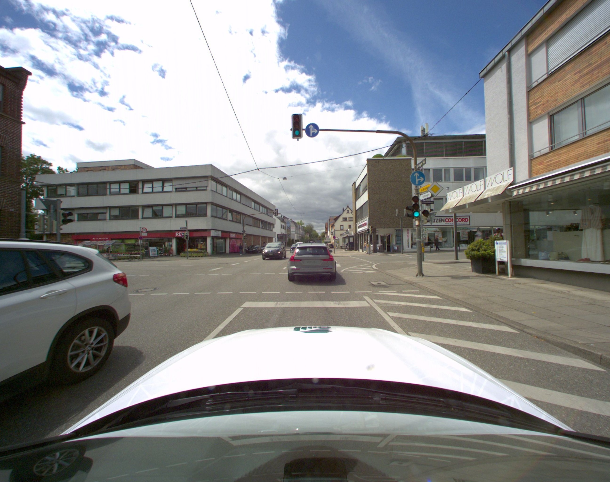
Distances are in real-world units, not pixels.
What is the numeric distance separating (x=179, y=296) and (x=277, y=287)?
289cm

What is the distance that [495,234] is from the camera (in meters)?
10.8

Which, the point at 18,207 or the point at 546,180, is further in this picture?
the point at 18,207

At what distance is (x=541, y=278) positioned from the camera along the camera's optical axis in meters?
6.90

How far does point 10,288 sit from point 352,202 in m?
37.3

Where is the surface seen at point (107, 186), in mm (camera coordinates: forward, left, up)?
(33419, 29588, 7647)

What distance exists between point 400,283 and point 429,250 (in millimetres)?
21300

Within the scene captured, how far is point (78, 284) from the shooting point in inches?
102

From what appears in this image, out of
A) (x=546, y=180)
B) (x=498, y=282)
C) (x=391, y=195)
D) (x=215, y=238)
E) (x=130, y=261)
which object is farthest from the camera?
(x=215, y=238)

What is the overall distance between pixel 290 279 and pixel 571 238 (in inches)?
336

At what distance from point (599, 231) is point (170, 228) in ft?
121

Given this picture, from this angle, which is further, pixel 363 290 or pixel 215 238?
pixel 215 238

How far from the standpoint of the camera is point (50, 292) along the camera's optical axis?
2292 millimetres

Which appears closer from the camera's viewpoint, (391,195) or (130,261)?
(130,261)

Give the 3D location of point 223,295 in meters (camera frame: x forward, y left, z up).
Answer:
(6.69, 2.51, -1.60)

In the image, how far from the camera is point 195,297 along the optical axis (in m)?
6.52

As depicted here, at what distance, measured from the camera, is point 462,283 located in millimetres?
7030

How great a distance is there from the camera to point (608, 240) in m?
5.74

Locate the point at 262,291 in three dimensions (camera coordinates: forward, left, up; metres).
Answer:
(7.02, 1.45, -1.57)

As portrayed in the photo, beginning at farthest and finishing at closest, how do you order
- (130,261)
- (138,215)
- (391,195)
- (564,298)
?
(138,215)
(391,195)
(564,298)
(130,261)

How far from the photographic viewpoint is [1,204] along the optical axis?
10.6 meters

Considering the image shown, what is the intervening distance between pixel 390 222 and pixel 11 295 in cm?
2703

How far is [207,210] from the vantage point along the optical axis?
31419mm
